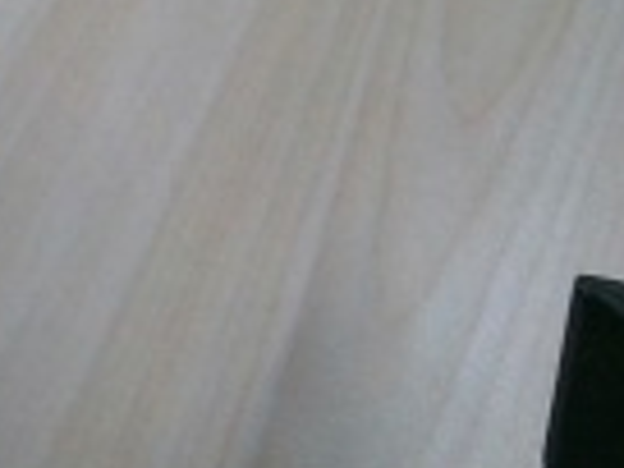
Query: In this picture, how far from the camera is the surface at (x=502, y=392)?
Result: 15.2 cm
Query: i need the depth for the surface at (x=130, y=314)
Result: 14.0 cm
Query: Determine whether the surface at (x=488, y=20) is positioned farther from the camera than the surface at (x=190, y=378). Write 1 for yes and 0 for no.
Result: 1
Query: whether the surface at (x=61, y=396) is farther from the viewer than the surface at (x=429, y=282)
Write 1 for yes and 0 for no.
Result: 0
